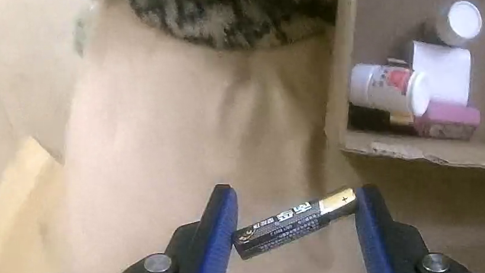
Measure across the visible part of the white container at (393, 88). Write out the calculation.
Real size ≈ 2.6 cm
Edges: (387, 111), (392, 66)
Size in pixels = sqrt((392 - 387)^2 + (111 - 66)^2) = 45 px
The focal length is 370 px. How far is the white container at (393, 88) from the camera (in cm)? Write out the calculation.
Distance from the camera = focal length * real size / size in pixels = 370 * 2.6 / 45 = 21.4 cm
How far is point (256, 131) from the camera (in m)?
0.23
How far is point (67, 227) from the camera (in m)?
0.21
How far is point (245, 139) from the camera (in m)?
0.23
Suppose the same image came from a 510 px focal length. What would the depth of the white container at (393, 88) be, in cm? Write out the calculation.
Distance from the camera = focal length * real size / size in pixels = 510 * 2.6 / 45 = 29.5 cm
